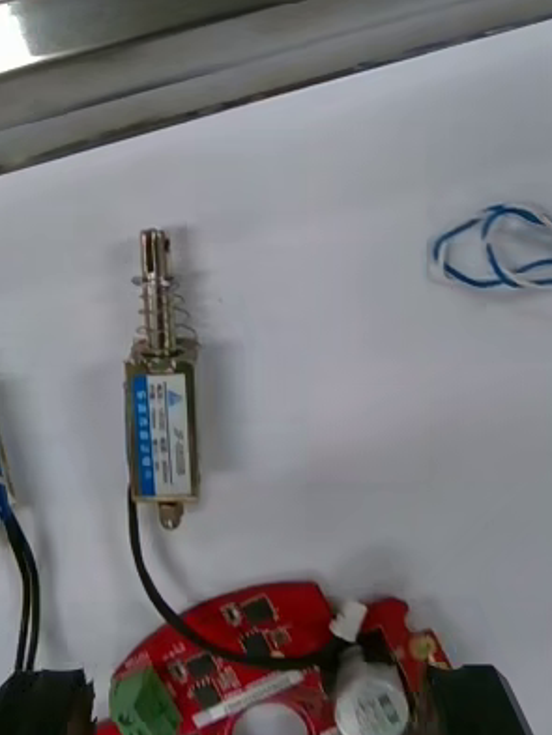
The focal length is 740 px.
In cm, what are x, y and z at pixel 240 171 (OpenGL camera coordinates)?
(-0.7, 3.9, -14.4)

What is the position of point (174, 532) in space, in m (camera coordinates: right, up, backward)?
(-0.023, -0.037, -0.165)

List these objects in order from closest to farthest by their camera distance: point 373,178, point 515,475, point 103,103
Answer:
point 103,103 → point 373,178 → point 515,475

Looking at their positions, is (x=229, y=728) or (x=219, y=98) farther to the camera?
(x=229, y=728)

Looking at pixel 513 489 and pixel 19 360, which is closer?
pixel 19 360

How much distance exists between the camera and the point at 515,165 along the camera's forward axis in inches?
5.87

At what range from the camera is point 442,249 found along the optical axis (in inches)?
5.98

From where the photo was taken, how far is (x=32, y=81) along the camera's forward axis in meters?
0.110

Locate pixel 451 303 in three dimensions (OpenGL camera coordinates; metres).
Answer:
(0.037, 0.014, -0.156)

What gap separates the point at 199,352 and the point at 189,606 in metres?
0.061

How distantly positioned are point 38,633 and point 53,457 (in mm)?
43

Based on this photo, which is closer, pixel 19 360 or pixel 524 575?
pixel 19 360

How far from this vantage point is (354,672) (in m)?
0.160

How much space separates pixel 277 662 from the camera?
0.171 metres

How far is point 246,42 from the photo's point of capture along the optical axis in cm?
11.8

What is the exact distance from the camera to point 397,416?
0.162m

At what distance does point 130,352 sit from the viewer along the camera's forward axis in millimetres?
151

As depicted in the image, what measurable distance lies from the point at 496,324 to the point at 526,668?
3.53 inches

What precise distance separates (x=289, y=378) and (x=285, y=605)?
54mm

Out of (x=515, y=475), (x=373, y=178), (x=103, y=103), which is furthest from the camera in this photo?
(x=515, y=475)

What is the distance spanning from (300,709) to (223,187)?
12.1 cm

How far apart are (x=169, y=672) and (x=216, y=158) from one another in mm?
116

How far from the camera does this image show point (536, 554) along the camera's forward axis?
176 millimetres
